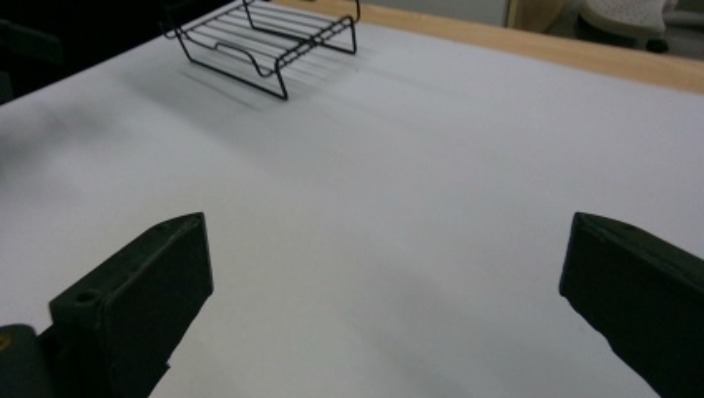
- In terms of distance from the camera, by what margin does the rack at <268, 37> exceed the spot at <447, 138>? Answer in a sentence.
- The rack at <268, 37> is 19.5 centimetres farther back.
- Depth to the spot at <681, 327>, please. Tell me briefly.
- About 6.2 centimetres from the camera.
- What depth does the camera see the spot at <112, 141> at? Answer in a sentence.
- The depth is 36.1 centimetres.
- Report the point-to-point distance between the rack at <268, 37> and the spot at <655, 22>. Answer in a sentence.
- I'd say 155.7 centimetres.
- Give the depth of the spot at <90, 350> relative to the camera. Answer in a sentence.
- It's roughly 5.7 centimetres from the lens.
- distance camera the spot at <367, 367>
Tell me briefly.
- About 17.9 centimetres.
